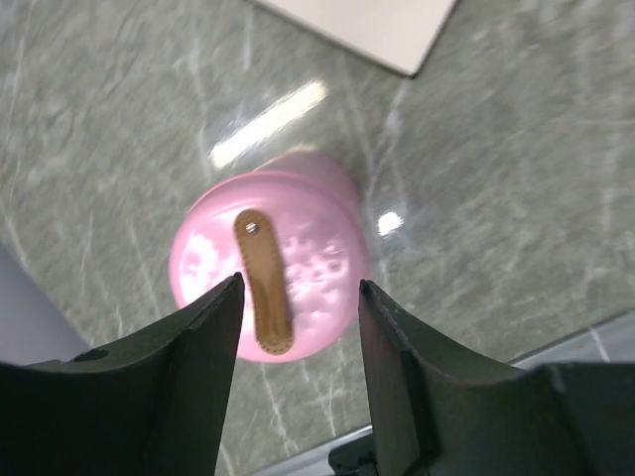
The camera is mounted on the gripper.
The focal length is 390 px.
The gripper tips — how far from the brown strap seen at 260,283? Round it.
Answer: 2 in
